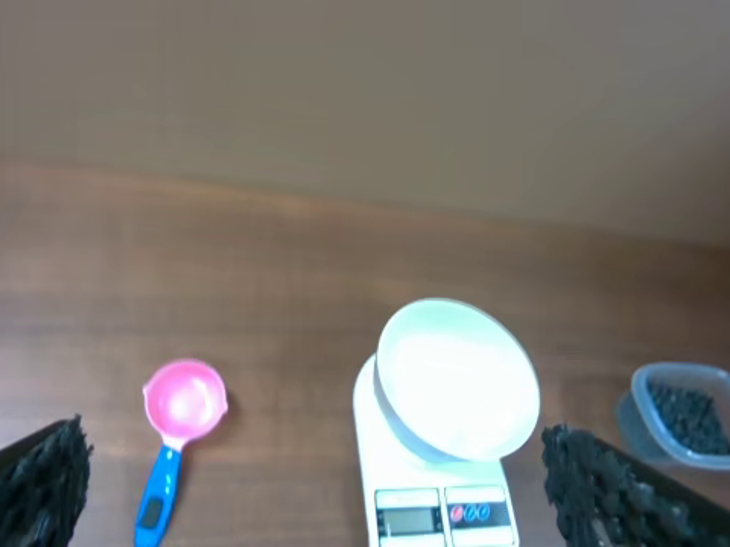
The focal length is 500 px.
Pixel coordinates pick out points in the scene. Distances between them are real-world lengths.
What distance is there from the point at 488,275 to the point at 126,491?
1.769 ft

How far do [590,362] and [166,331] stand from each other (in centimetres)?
55.1

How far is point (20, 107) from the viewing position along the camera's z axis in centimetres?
55.6

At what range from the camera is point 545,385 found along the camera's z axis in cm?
64.4

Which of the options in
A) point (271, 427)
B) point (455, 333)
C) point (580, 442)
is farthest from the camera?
point (455, 333)

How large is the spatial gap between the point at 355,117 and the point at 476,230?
11.07 inches

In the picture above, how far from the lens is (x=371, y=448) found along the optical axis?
497 mm

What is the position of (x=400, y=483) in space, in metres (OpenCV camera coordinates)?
(0.034, 0.206, 0.484)

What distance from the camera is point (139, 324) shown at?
52.8cm

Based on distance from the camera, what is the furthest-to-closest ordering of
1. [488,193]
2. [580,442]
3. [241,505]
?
[488,193], [241,505], [580,442]

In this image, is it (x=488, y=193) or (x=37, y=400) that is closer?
(x=37, y=400)

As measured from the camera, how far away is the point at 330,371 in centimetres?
56.4

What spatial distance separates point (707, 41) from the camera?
0.617 meters

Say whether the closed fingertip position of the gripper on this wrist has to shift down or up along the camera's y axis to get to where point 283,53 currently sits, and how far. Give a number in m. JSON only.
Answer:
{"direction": "up", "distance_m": 0.285}

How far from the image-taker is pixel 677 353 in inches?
29.61

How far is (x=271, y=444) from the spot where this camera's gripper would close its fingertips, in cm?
43.0

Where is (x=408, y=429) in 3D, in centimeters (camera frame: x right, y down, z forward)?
(3.7, 13.8, 44.0)

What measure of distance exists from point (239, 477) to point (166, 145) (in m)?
0.424

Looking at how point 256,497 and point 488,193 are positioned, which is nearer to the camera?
point 256,497

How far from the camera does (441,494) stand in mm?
492

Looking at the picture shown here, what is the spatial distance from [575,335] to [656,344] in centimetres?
13.7

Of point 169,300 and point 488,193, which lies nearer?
point 169,300

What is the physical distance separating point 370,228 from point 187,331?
0.308 metres

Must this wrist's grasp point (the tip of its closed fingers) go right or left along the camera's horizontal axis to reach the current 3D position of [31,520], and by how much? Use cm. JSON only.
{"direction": "left", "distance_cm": 4.8}

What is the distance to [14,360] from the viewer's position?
0.464 meters

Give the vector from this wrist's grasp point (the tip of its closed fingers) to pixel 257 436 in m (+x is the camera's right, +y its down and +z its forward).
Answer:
(-0.101, 0.132, 0.397)

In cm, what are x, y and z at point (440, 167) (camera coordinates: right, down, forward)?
(10.6, -15.2, 72.1)
